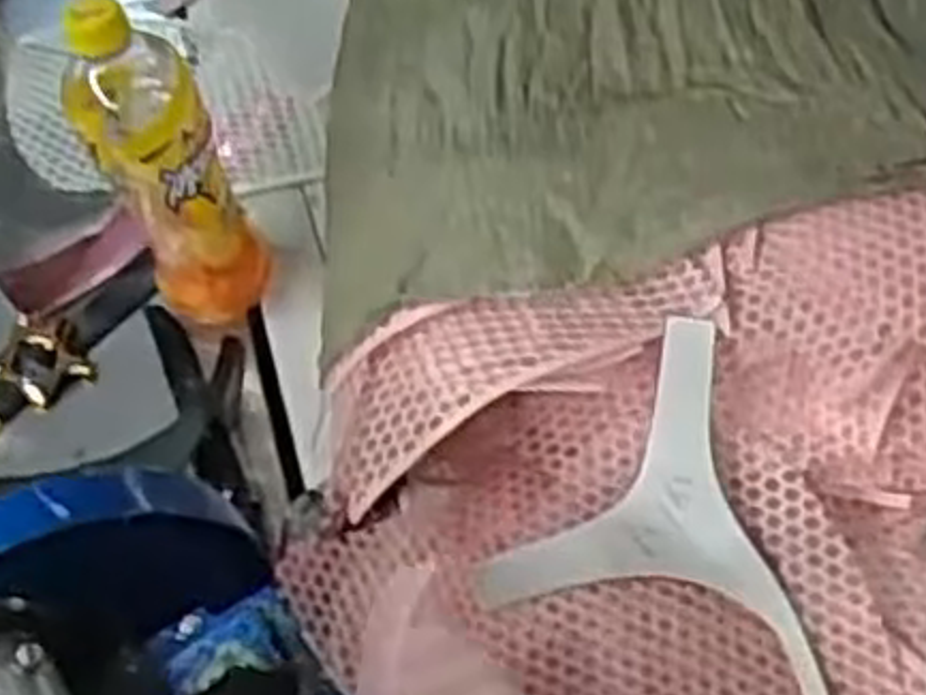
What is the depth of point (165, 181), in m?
0.788
